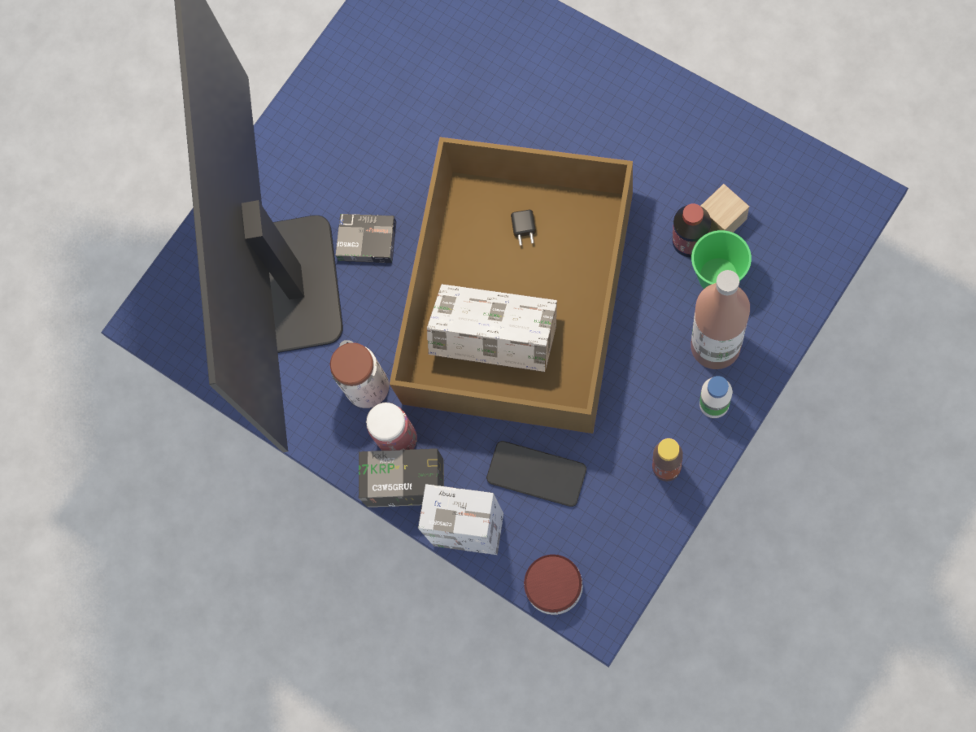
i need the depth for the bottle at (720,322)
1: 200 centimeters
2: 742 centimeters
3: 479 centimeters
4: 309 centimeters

1: 200 centimeters

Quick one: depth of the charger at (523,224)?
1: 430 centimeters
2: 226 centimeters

2: 226 centimeters

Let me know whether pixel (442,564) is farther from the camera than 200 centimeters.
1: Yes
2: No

1: Yes

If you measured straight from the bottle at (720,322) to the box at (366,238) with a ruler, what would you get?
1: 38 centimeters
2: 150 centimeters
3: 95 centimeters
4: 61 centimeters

4: 61 centimeters

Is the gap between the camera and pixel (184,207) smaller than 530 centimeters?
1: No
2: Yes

2: Yes

